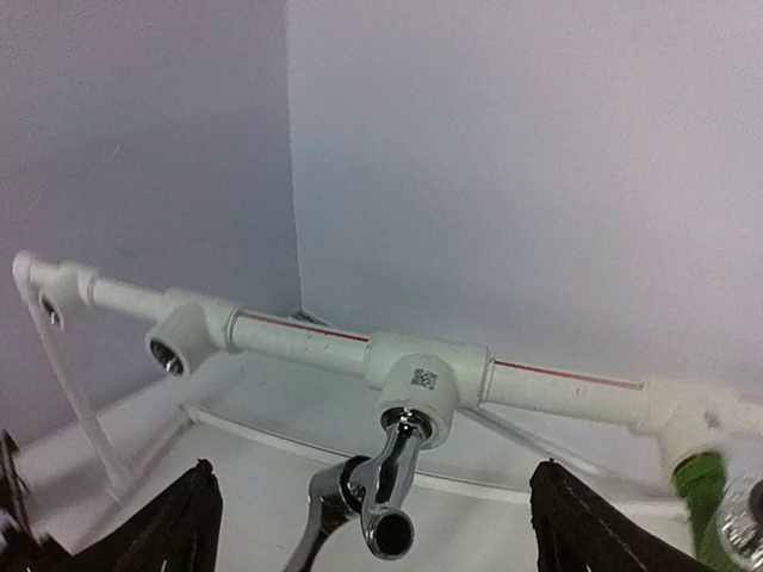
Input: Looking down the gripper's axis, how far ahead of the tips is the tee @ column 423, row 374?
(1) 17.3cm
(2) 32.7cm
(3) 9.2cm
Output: 3
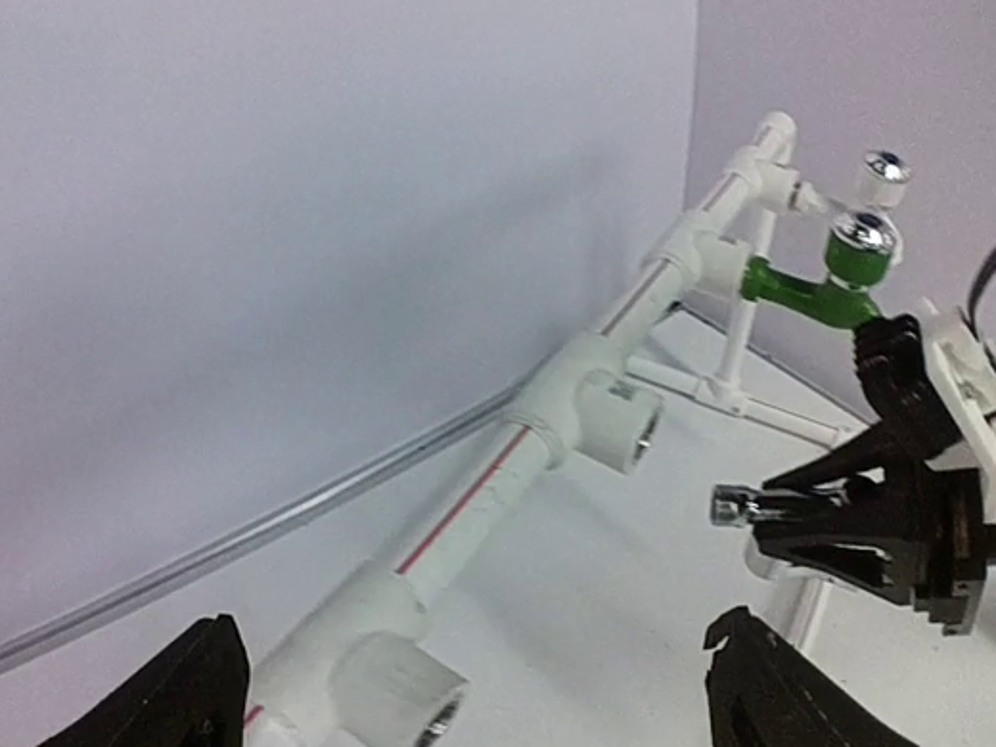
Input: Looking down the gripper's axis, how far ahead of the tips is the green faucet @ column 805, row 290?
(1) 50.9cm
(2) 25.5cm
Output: 2
